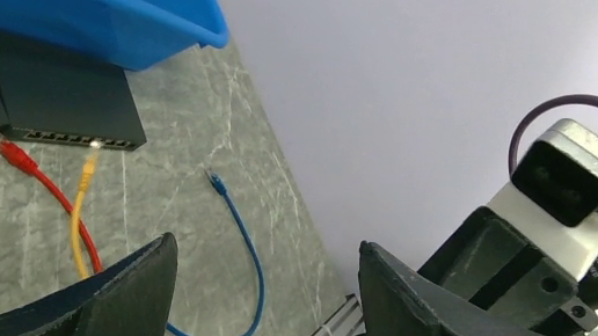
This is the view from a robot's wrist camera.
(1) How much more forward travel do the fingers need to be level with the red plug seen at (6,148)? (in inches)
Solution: 7.5
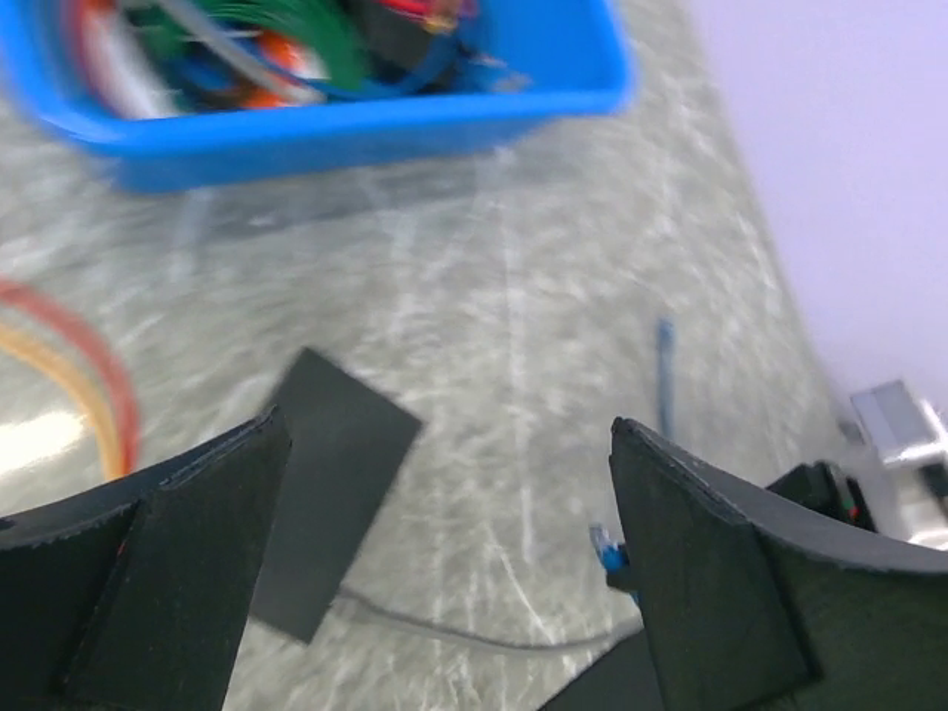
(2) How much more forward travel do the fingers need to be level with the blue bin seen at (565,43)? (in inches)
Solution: 16.2
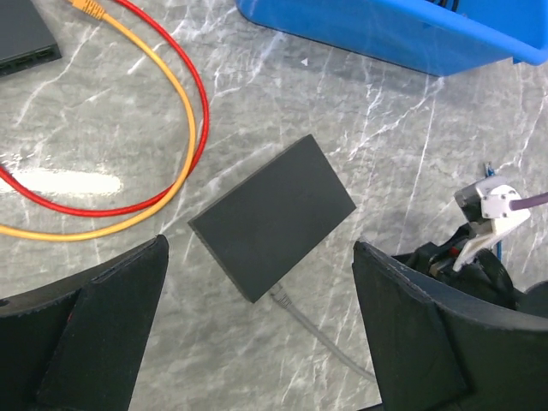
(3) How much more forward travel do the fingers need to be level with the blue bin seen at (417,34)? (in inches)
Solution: 11.5
